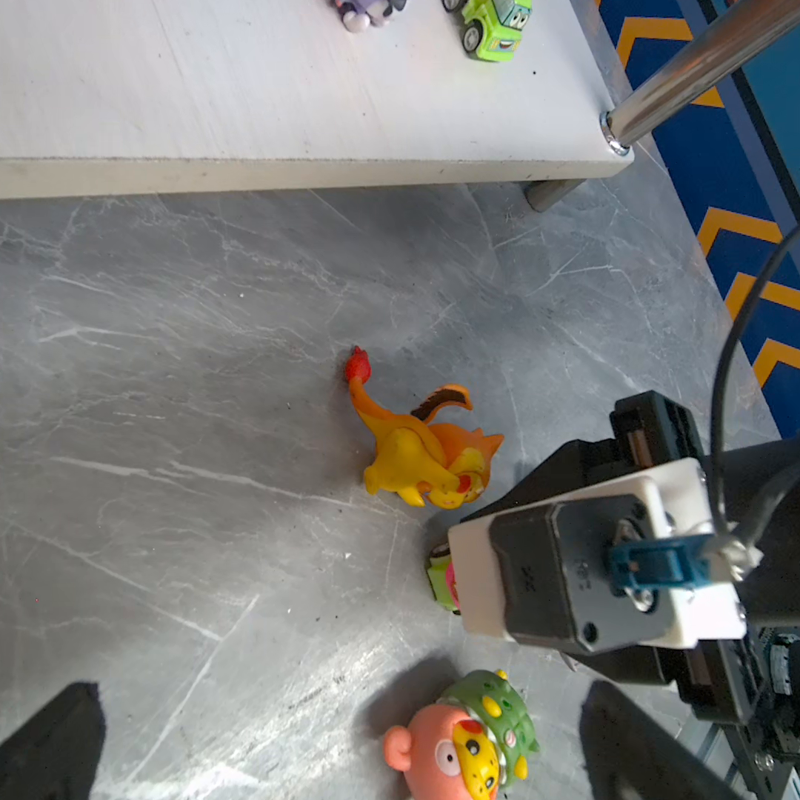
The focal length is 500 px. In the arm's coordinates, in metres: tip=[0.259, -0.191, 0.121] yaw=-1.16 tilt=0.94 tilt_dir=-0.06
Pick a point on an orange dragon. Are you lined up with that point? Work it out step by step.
Orange dragon: at (421, 451)
Where the gripper would land if it went straight down: (190, 663)
Error right in the picture ~ 0.084 m
Error up in the picture ~ 0.079 m
Picture right, in the arm's axes = (cos(yaw), sin(yaw)) = (cos(-1.16), sin(-1.16)) = (0.399, -0.917)
Picture up, in the arm's axes = (-sin(yaw), cos(yaw)) = (0.917, 0.399)
Move = error right * picture right + error up * picture up = 0.084 * (0.399, -0.917) + 0.079 * (0.917, 0.399) = (0.106, -0.046) m
Goal = tip + move = (0.259, -0.191) + (0.106, -0.046) = (0.365, -0.237) m
Distance to move = sqrt(0.106**2 + (-0.046)**2) = 0.116 m
Lined up (within 0.02 m)? 0.116 >= 0.02, so no
